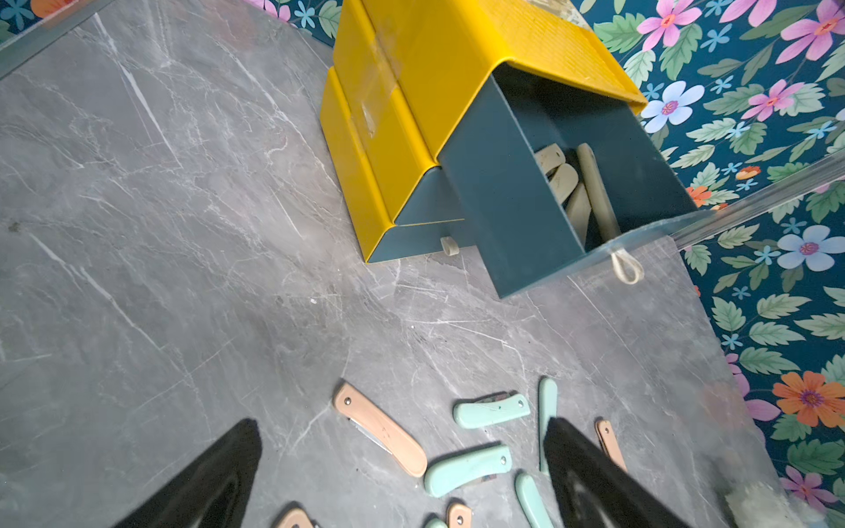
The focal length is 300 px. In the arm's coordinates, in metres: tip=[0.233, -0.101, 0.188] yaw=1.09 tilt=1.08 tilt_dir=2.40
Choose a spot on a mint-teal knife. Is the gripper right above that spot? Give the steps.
Mint-teal knife: pixel (500, 408)
Going straight down, the gripper lands at: (310, 449)
Error right in the image ≈ 0.188 m
Error up in the image ≈ 0.037 m
Image right, in the arm's axes = (cos(yaw), sin(yaw)) = (cos(1.09), sin(1.09)) = (0.462, 0.887)
Image up, in the arm's axes = (-sin(yaw), cos(yaw)) = (-0.887, 0.462)
Move = error right × image right + error up × image up = 0.188 × (0.462, 0.887) + 0.037 × (-0.887, 0.462) = (0.054, 0.184) m
New position = tip + move = (0.233, -0.101) + (0.054, 0.184) = (0.287, 0.083) m
Length of the move = √(0.054² + 0.184²) = 0.192 m
Lined up (within 0.02 m)? 0.192 ≥ 0.02, so no
